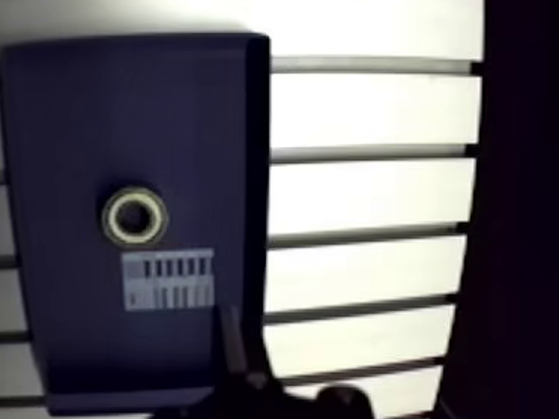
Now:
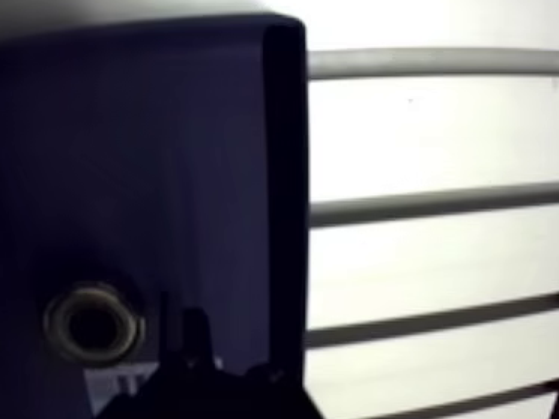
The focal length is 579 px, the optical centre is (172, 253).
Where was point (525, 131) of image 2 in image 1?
[412, 109]
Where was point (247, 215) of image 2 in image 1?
[233, 152]
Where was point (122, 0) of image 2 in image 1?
[166, 20]
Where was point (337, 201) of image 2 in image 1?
[288, 150]
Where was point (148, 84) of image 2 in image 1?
[178, 70]
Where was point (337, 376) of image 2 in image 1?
[290, 272]
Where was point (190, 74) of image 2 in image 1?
[203, 65]
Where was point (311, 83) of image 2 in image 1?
[272, 75]
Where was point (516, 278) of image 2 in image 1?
[412, 209]
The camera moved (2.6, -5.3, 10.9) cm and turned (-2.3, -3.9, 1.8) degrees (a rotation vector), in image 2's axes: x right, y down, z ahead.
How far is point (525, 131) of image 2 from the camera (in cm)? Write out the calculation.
Same point in image 1: (412, 109)
Lens distortion: too large to triangulate
Depth ≈ 17.4 cm
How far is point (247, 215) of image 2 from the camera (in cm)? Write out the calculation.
Same point in image 1: (233, 152)
Lens distortion: small
Corrected for the turn = (233, 152) rotated by (2.3, 3.9, -1.8) degrees = (270, 124)
Disparity in y = 124 − 215 = -91 px
Pixels from centre = 124 − 253 = -129 px
Depth = (focal length × move down − pixels from centre × move ahead) ÷ disparity = (579 × (-5.3) − (-129) × 10.9) ÷ (-91) = (-3068.7 − (-1406.1)) ÷ (-91) = -1662.6 ÷ (-91) = 18.3 cm
